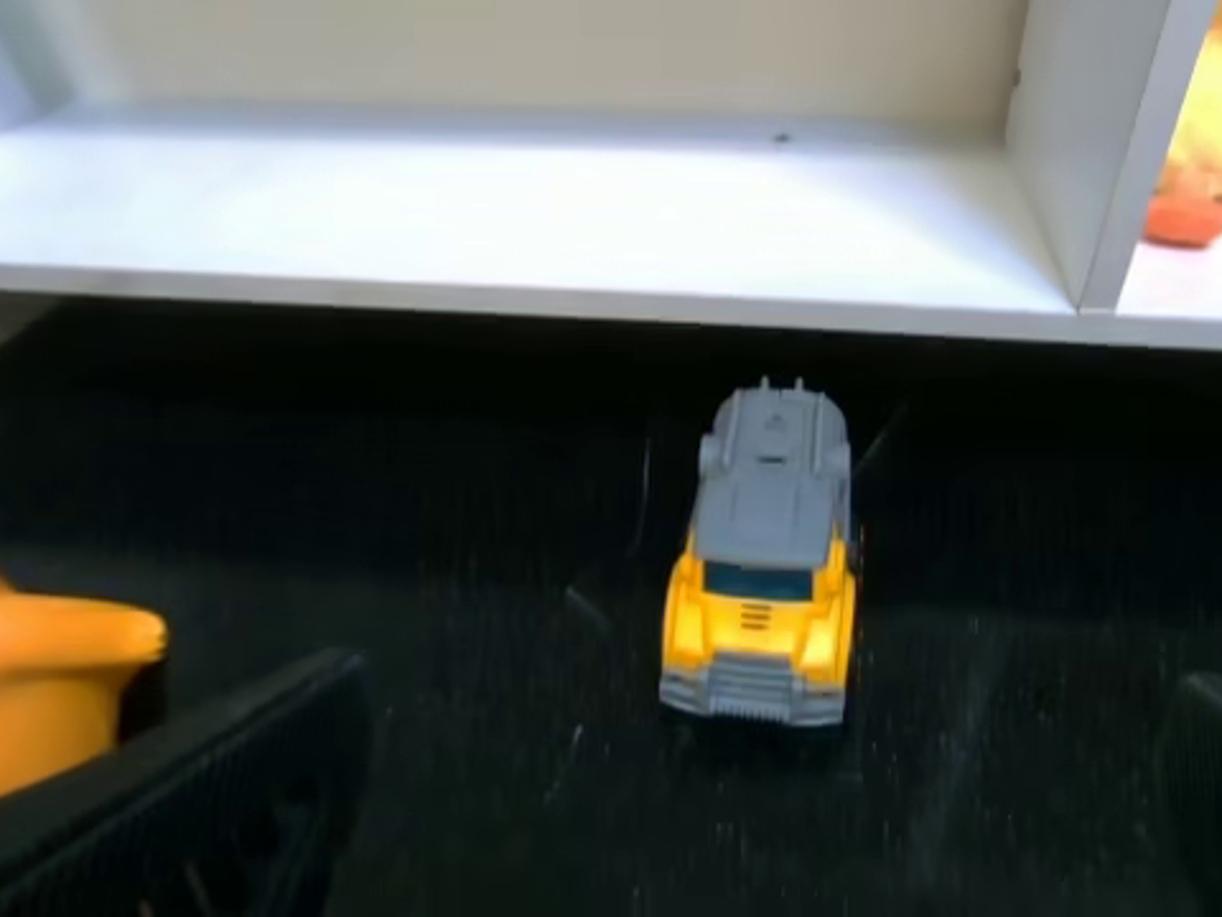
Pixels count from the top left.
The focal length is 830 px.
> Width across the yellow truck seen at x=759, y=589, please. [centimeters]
5.3 centimeters.
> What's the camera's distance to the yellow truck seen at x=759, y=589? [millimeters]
243 millimeters.
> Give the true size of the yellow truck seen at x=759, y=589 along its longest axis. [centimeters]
10.9 centimeters.
